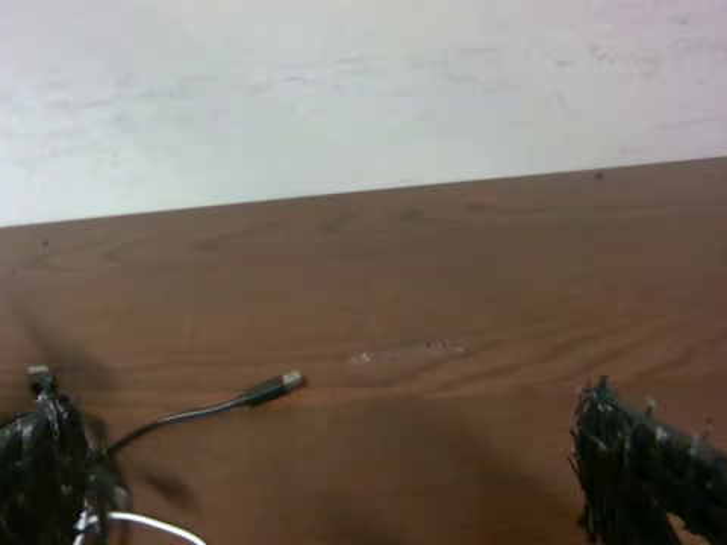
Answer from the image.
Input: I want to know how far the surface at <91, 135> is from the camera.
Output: 21.3 in
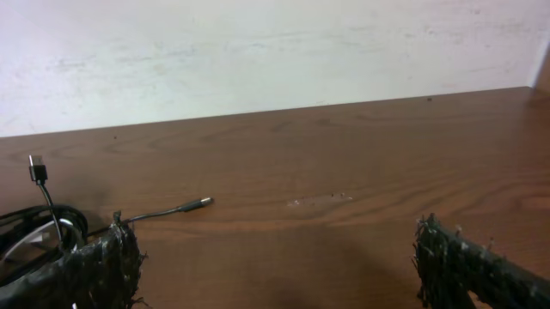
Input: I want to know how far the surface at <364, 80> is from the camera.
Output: 22.9 in
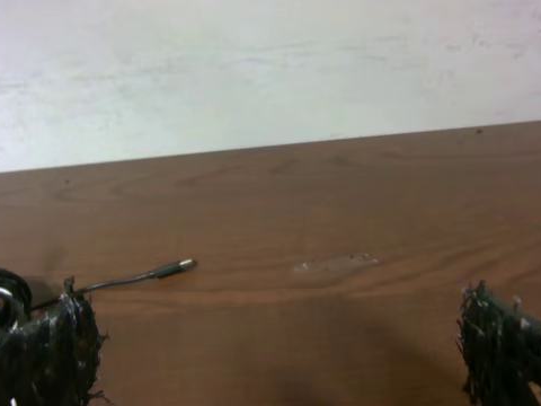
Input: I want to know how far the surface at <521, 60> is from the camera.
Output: 21.5 in
